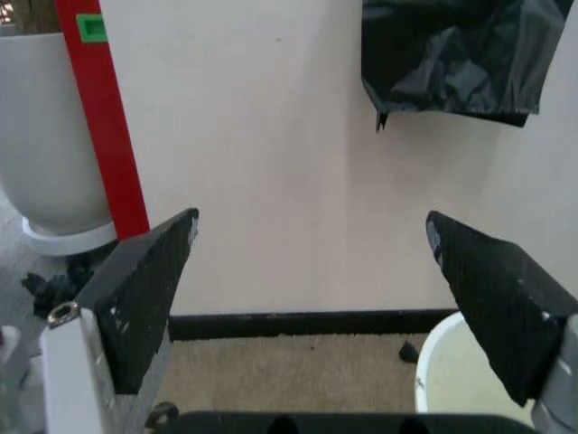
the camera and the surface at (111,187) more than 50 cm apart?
yes
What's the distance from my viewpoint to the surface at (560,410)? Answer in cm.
7.3 cm, roughly.
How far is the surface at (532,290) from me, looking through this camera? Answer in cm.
Somewhere near 8.0 cm.
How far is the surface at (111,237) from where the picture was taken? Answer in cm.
87.7 cm.
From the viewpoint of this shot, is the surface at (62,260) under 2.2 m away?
yes
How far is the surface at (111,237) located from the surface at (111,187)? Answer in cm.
roughly 21.3 cm
